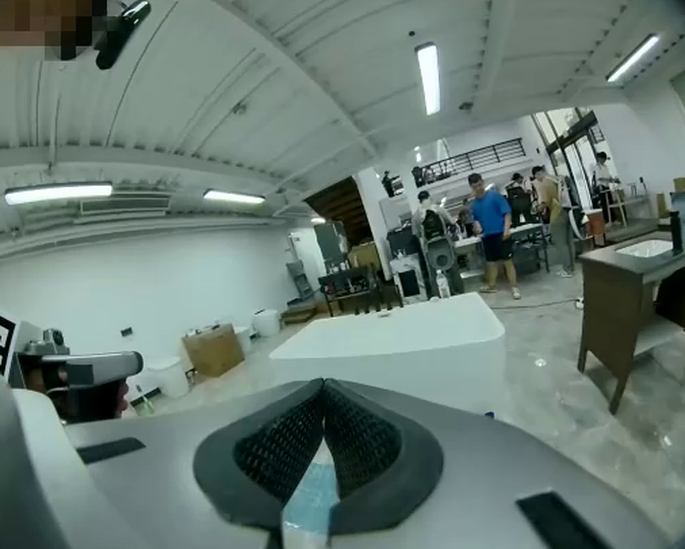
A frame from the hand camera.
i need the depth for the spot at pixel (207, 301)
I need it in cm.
326.8 cm
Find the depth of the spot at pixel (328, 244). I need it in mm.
4412 mm
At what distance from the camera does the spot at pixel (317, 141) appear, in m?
2.744 m
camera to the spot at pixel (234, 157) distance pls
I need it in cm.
237.3 cm
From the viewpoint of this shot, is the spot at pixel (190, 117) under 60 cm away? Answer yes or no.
No
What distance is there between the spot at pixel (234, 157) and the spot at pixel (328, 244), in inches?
99.6 in
